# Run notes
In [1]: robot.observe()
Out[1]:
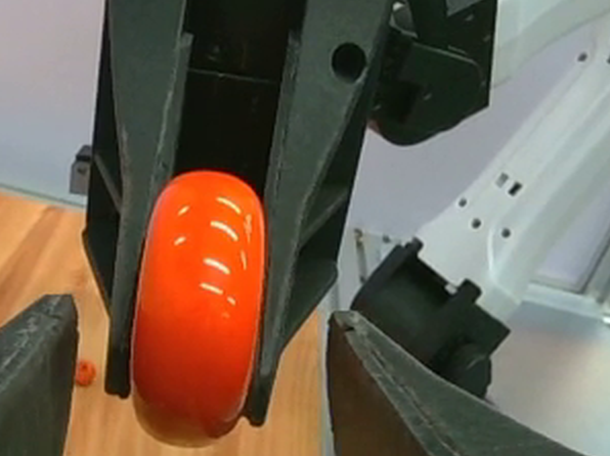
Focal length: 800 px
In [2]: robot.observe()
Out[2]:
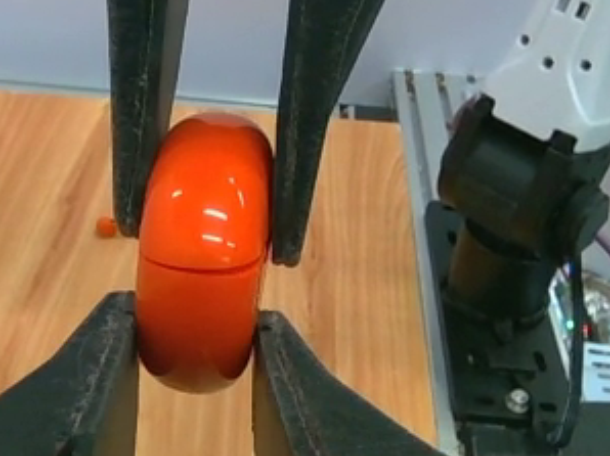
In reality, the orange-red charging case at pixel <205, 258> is 0.02m wide.
